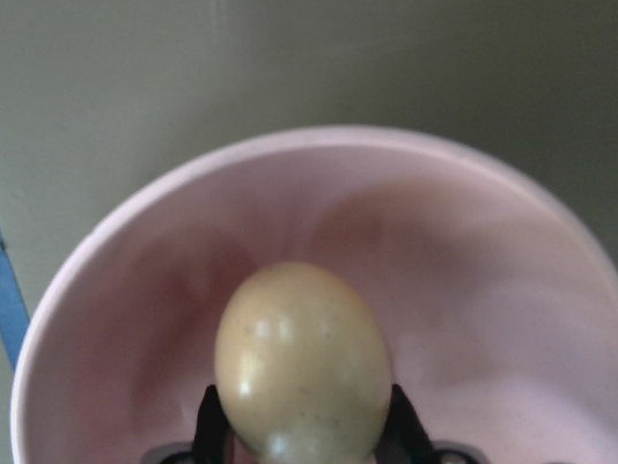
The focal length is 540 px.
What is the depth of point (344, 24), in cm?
14.5
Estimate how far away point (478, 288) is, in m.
0.142
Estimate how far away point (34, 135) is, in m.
0.149
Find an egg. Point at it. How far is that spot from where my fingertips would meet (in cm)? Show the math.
Where the fingertips would meet: at (302, 417), depth ≈ 16.0 cm
Egg: at (302, 373), depth ≈ 12.1 cm
Forward = object depth - fingertip depth = 12.1 - 16.0 = -3.9 cm
Right of the fingertips ≈ -0.3 cm
Down from the fingertips ≈ -2.4 cm
Straight-line distance = √(forward² + right² + down²) = √((-3.9)² + (-0.3)² + (-2.4)²) = 4.6 cm
